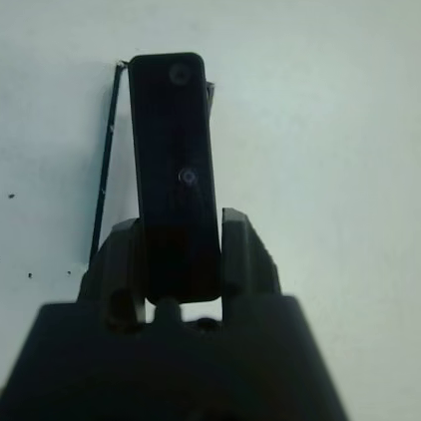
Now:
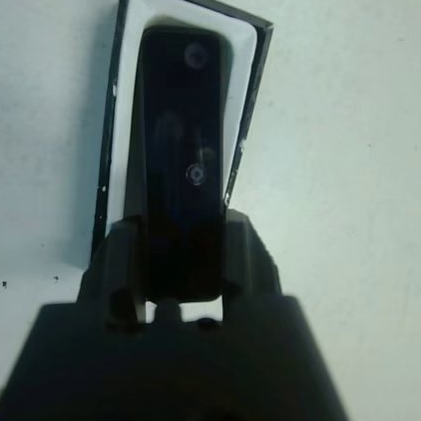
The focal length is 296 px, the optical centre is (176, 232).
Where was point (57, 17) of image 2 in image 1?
[77, 91]
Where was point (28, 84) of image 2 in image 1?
[57, 131]
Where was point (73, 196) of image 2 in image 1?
[84, 206]
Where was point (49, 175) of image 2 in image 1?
[68, 191]
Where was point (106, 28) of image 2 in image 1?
[108, 95]
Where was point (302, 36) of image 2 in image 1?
[244, 91]
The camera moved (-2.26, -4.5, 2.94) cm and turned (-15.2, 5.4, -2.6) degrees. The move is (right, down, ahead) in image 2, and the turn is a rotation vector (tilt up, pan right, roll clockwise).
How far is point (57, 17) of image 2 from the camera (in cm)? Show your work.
In image 1: (77, 91)
Lens distortion: small
Corrected for the turn = (77, 91) rotated by (15.2, -5.4, 2.6) degrees = (32, -38)
Disparity in y = -38 - 17 = -55 px
Pixels from centre = -38 - 232 = -270 px
Depth = (focal length * move down - pixels from centre * move ahead) / disparity = (296 * (-4.5) - (-270) * 2.94) / (-55) = (-1332 - (-793.8)) / (-55) = -538.2 / (-55) = 9.8 cm
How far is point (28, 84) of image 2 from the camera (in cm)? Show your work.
In image 1: (57, 131)
Lens distortion: small
Corrected for the turn = (57, 131) rotated by (15.2, -5.4, 2.6) degrees = (10, 17)
Disparity in y = 17 - 84 = -67 px
Pixels from centre = 17 - 232 = -215 px
Depth = (focal length * move down - pixels from centre * move ahead) / disparity = (296 * (-4.5) - (-215) * 2.94) / (-67) = (-1332 - (-632.1)) / (-67) = -699.9 / (-67) = 10.4 cm
